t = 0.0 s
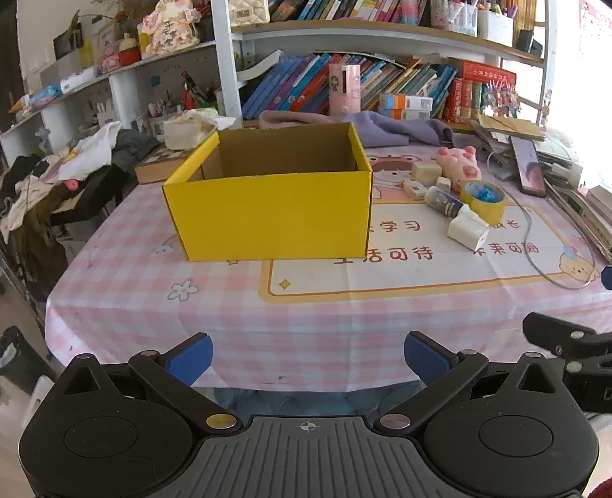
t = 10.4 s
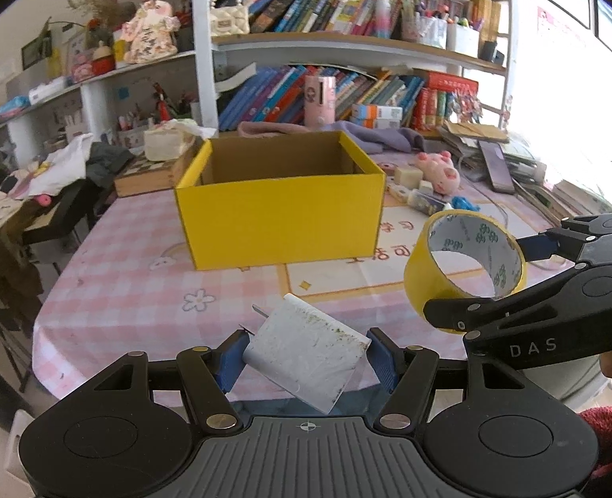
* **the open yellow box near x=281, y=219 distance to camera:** 34cm
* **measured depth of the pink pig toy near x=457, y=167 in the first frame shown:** 47cm
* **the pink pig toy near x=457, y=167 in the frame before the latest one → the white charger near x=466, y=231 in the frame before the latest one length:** 17cm
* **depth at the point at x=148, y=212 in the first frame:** 50cm
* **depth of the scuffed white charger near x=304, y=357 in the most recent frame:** 12cm
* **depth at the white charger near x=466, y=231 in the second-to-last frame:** 37cm
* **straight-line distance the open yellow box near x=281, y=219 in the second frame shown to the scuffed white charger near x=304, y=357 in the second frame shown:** 23cm
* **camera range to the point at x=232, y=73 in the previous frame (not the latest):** 65cm
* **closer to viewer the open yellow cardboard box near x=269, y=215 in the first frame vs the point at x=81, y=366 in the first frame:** the point at x=81, y=366 in the first frame
